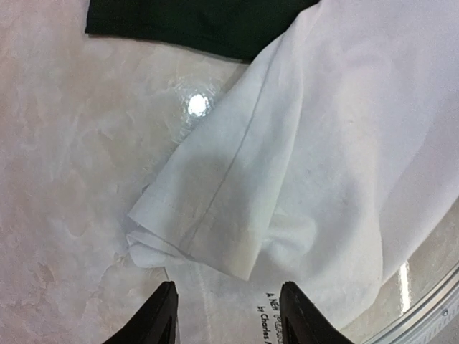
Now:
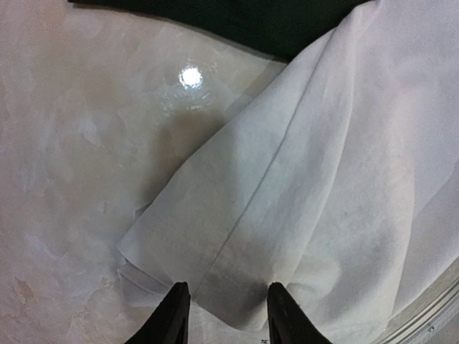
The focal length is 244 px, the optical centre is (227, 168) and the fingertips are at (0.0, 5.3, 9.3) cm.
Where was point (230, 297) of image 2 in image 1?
[217, 245]
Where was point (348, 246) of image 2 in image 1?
[319, 202]
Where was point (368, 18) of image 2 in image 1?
[313, 19]
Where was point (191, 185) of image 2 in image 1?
[185, 161]
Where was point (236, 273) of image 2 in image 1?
[221, 225]
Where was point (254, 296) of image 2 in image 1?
[236, 243]
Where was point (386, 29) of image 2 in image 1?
[331, 24]
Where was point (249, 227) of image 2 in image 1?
[229, 187]
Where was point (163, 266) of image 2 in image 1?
[164, 225]
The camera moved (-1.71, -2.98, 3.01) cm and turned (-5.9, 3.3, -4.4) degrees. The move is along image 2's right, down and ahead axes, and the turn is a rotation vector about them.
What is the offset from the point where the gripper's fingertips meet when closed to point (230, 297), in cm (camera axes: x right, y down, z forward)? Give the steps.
In image 1: (217, 245)
Lens distortion: too large to triangulate
Depth ≈ 9.9 cm
Right of the camera ≈ 0.1 cm
Down from the camera ≈ 5.8 cm
Offset = (right, down, depth) − fingertips = (0.1, 5.8, 9.9) − (0.0, 5.3, 9.3) = (0.1, 0.5, 0.6) cm
Between the fingers? yes
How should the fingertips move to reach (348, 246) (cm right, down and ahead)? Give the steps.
In image 1: (319, 202)
Lens distortion: too large to triangulate
Depth ≈ 10.7 cm
Right of the camera ≈ 6.0 cm
Down from the camera ≈ 3.9 cm
Offset = (right, down, depth) − fingertips = (6.0, 3.9, 10.7) − (0.0, 5.3, 9.3) = (6.0, -1.4, 1.4) cm
Between the fingers? no
